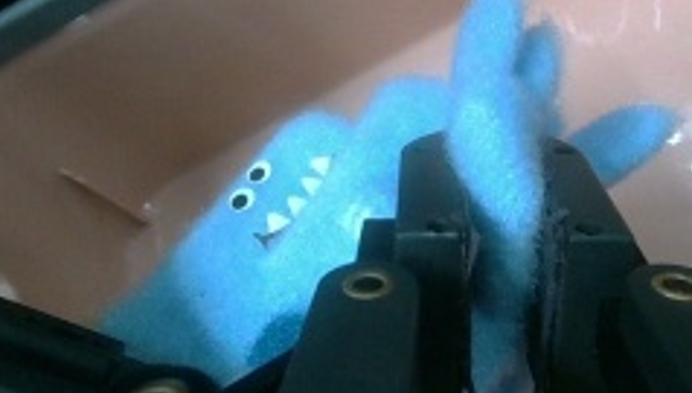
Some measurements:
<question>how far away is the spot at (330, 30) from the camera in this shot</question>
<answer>21.9 cm</answer>
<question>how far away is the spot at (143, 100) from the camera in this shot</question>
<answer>22.0 cm</answer>
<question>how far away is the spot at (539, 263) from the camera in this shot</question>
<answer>8.4 cm</answer>
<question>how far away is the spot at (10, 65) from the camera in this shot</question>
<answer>19.6 cm</answer>
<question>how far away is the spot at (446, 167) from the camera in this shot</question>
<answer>9.1 cm</answer>
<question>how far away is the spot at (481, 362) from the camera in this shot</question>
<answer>9.0 cm</answer>
